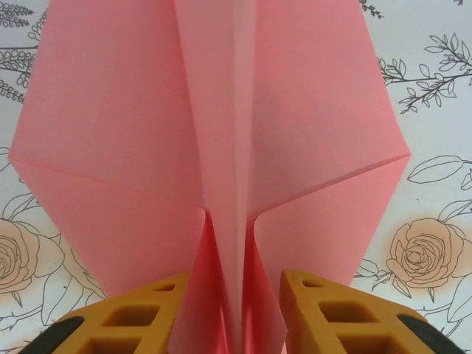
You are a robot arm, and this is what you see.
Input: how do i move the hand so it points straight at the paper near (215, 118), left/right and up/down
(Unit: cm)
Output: That's 0.8 cm to the left and 4.9 cm up.
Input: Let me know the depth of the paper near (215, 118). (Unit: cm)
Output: The depth is 9.2 cm.
